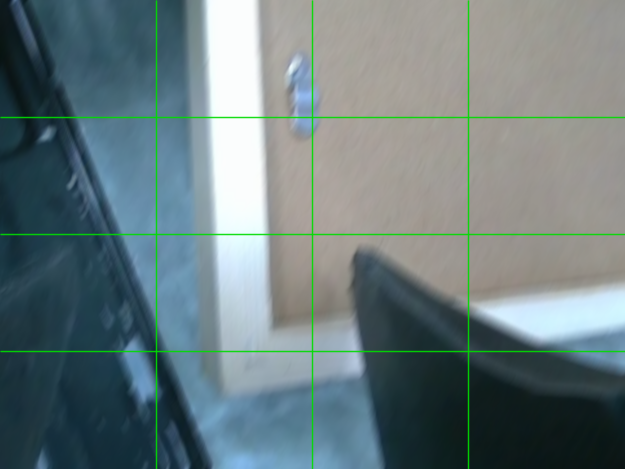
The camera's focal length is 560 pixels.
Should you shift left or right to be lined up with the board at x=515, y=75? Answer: right
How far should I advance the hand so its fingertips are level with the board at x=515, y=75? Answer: 4.3 in
